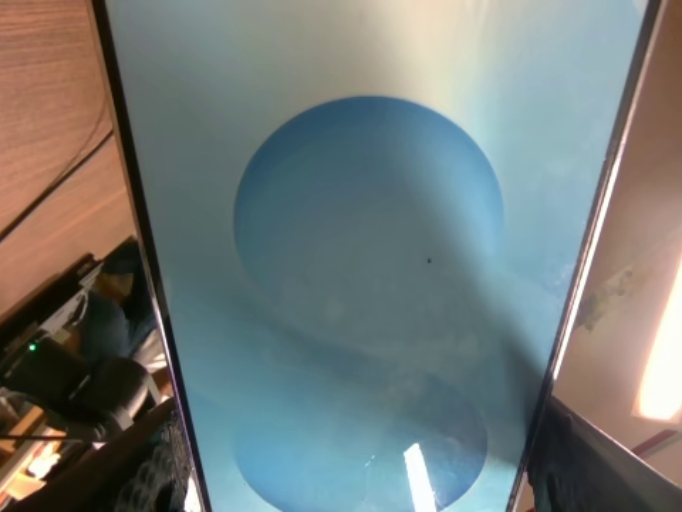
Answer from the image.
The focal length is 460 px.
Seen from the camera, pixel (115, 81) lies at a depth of 6.6 centimetres.
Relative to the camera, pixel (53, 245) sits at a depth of 46.4 centimetres.
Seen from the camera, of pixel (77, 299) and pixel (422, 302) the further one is pixel (77, 299).
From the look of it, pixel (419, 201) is 7.2 centimetres from the camera.
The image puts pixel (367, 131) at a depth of 6.8 centimetres.
